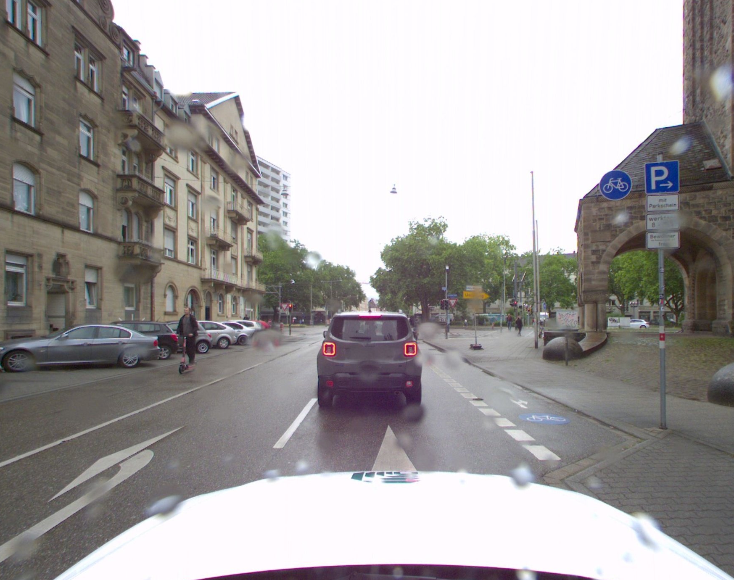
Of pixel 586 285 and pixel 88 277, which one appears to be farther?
pixel 88 277

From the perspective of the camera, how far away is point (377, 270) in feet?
263

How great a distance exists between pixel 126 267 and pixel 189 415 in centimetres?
2037

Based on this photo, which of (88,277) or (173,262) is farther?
(173,262)

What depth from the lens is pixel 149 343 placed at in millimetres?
14062

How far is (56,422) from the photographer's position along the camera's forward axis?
6381 millimetres

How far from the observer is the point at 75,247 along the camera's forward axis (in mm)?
19940

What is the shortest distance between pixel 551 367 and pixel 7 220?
20374mm

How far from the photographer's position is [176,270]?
2952 centimetres

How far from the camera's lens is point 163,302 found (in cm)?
2765

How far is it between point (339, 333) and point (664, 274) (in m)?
67.9

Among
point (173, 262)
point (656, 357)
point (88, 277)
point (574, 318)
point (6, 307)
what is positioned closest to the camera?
point (656, 357)

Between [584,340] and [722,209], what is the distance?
7.96m

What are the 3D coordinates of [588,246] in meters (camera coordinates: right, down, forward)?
(10.14, -1.89, 18.48)

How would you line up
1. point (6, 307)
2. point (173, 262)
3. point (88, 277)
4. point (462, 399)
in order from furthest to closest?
point (173, 262)
point (88, 277)
point (6, 307)
point (462, 399)

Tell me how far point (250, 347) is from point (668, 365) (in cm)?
2047

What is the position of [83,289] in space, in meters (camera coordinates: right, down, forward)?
(-13.79, 0.04, 20.34)

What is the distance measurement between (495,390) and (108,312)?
21.3 metres

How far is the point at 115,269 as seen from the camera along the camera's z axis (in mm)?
22862

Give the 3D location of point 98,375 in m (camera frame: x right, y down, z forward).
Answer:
(-7.64, 2.45, 11.71)

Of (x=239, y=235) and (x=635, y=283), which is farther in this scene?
(x=635, y=283)

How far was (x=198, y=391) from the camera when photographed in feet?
29.2

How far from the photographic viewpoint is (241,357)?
57.9ft
